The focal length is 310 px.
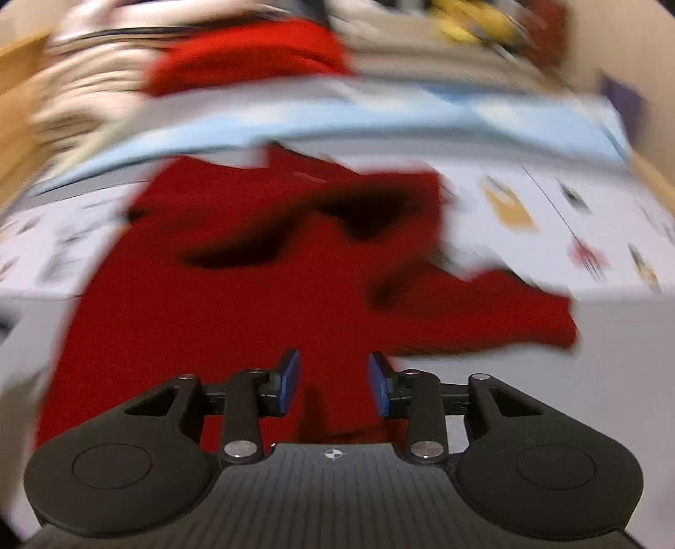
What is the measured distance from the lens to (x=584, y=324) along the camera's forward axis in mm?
277

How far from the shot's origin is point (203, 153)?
62.7 cm

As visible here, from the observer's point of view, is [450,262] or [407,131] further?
[407,131]

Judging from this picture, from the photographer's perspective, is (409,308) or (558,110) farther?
(558,110)

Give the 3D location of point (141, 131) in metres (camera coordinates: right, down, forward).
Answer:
(-0.522, -0.410, 0.667)

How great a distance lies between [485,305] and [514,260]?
0.11 meters

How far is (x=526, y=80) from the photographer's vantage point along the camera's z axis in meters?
0.91

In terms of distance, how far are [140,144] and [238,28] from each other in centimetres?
42.1

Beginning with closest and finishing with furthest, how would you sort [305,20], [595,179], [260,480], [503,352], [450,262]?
[260,480], [503,352], [450,262], [595,179], [305,20]

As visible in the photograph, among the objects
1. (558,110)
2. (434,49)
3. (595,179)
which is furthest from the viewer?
(434,49)

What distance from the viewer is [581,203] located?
0.43 meters

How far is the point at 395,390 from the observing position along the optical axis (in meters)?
0.09

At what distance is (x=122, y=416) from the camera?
0.195 feet

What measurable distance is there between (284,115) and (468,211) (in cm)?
51.9

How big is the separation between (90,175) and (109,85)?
30.4 centimetres

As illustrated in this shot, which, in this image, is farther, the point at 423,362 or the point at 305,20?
the point at 305,20

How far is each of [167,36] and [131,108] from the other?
0.24 meters

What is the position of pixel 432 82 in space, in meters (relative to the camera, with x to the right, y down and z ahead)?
(0.362, -0.740, 0.954)

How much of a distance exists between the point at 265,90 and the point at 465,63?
82.1cm

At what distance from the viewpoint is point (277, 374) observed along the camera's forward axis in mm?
102

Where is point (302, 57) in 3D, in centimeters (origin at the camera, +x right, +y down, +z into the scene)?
(-7.7, -54.0, 61.3)

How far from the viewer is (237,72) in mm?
617

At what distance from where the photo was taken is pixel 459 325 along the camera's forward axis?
0.934 feet
